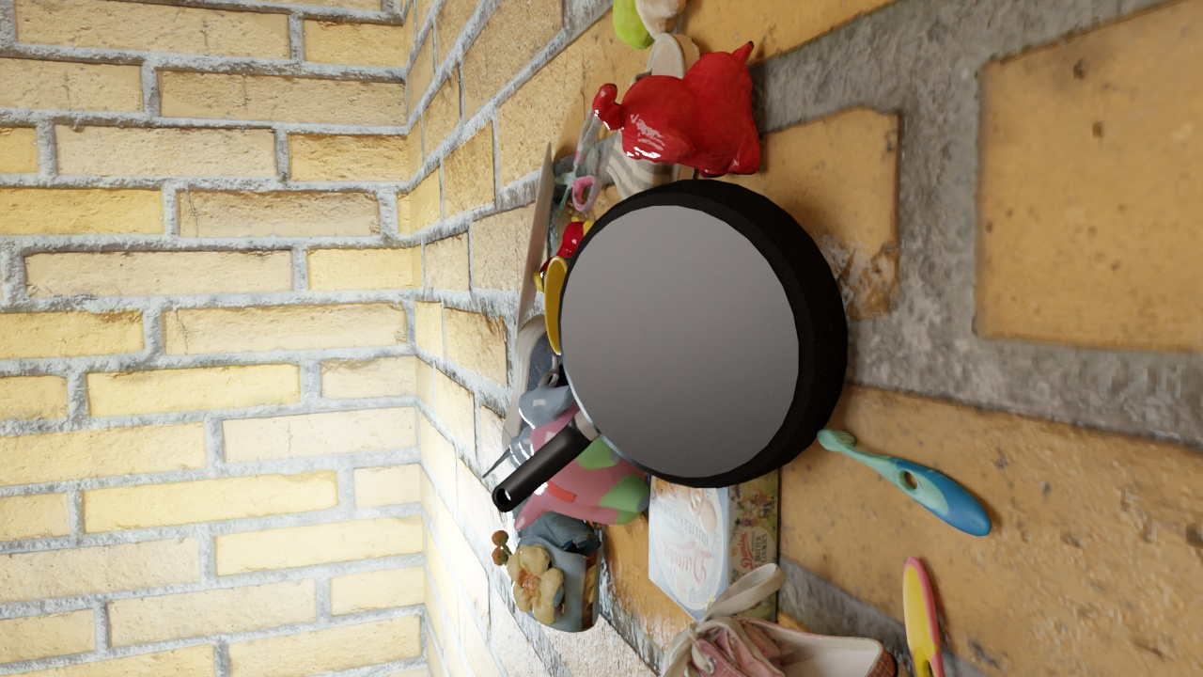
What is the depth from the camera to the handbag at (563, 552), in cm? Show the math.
Opposite edges: (554, 512), (555, 629)
Real size across the view ≈ 13.8 cm
Size in pixels = sqrt((555 - 554)^2 + (629 - 512)^2) = 117 px
Focal length ≈ 860 px
Distance = focal length * real size / size in pixels = 860 * 13.8 / 117 = 101.4 cm
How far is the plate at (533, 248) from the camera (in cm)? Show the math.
Opposite edges: (551, 144), (518, 331)
Real size across the view ≈ 23.2 cm
Size in pixels = sqrt((551 - 518)^2 + (331 - 144)^2) = 190 px
Distance = focal length * real size / size in pixels = 860 * 23.2 / 190 = 105.0 cm
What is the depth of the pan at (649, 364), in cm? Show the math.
Opposite edges: (495, 505), (792, 217)
Real size across the view ≈ 29.1 cm
Size in pixels = sqrt((792 - 495)^2 + (505 - 217)^2) = 414 px
Distance = focal length * real size / size in pixels = 860 * 29.1 / 414 = 60.4 cm
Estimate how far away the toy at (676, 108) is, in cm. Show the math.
Opposite edges: (593, 109), (753, 110)
Real size across the view ≈ 11.2 cm
Size in pixels = sqrt((753 - 593)^2 + (110 - 109)^2) = 160 px
Distance = focal length * real size / size in pixels = 860 * 11.2 / 160 = 60.2 cm
